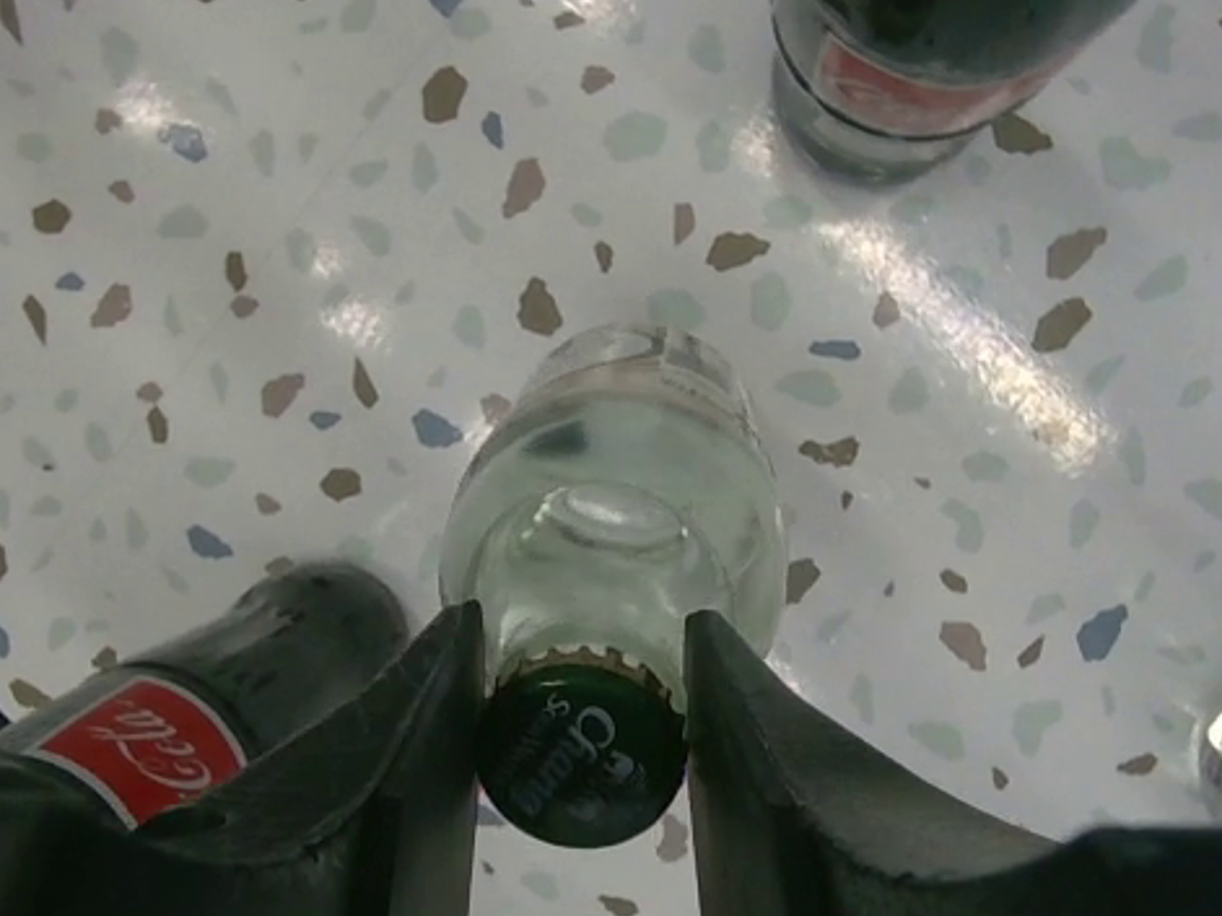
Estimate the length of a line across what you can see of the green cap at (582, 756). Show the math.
Physical size ≈ 2.6 cm
Edge pixels: (582, 652), (582, 847)
Size in the image = 847 - 652 = 195 px
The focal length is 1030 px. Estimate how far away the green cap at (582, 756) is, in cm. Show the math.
Depth = focal length × physical size / size in the image = 1030 × 2.6 / 195 = 13.7 cm
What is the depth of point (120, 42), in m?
0.355
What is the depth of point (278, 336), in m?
0.367
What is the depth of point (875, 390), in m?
0.337
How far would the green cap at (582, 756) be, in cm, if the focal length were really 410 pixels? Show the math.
Depth = focal length × physical size / size in the image = 410 × 2.6 / 195 = 5.5 cm
